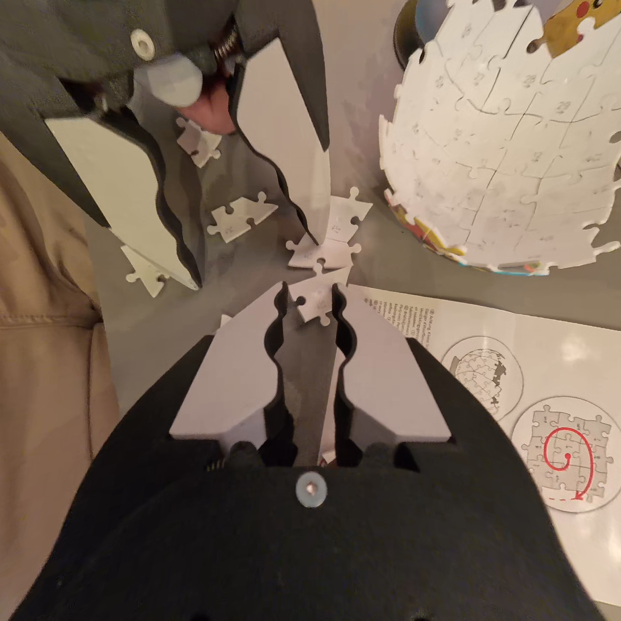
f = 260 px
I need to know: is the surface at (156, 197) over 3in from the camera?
yes

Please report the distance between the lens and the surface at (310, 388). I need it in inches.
~6.3in

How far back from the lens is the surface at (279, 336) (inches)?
~4.1in

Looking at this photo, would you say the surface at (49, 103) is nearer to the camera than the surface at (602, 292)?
yes

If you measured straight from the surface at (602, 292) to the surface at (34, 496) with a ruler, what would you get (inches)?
~14.8in

